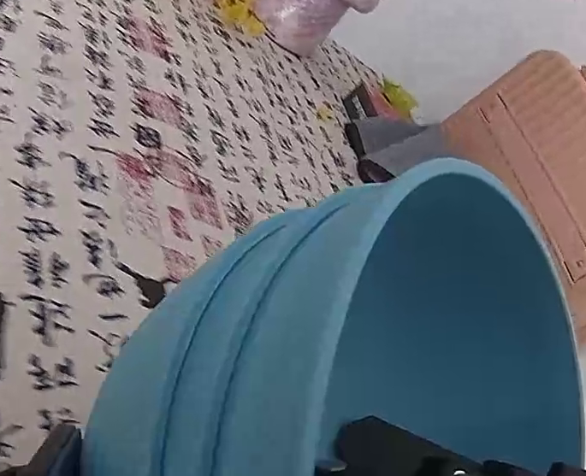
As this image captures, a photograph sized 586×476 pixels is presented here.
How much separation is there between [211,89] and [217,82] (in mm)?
19

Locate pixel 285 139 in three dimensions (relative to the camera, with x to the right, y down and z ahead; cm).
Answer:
(-0.6, -8.7, 56.3)

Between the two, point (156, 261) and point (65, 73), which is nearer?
point (156, 261)

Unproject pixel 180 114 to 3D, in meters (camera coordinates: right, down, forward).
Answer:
(-0.080, -0.090, 0.453)

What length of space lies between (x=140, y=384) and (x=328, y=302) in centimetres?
4.1

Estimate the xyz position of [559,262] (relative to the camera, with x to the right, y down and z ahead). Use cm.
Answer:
(27.9, 2.1, 62.6)

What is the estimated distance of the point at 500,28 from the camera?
95.2 cm

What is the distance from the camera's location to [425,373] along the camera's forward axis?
209 mm

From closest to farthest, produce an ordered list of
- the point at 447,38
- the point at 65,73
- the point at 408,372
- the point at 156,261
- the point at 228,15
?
1. the point at 408,372
2. the point at 156,261
3. the point at 65,73
4. the point at 228,15
5. the point at 447,38

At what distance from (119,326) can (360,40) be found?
99.8 centimetres

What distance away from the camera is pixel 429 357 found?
20.9 cm

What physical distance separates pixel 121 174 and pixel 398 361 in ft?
0.705

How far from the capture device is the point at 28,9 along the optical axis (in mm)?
395

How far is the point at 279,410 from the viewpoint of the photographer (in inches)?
3.52

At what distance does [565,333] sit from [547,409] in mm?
25

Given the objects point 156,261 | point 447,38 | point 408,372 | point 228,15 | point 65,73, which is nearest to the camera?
point 408,372

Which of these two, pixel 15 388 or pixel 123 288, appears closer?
pixel 15 388

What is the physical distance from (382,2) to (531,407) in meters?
1.087

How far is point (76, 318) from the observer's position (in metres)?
0.272

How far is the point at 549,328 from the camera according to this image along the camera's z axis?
193 millimetres

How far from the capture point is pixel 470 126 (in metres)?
0.754

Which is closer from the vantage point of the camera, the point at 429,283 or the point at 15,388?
the point at 429,283

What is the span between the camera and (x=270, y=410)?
90 mm
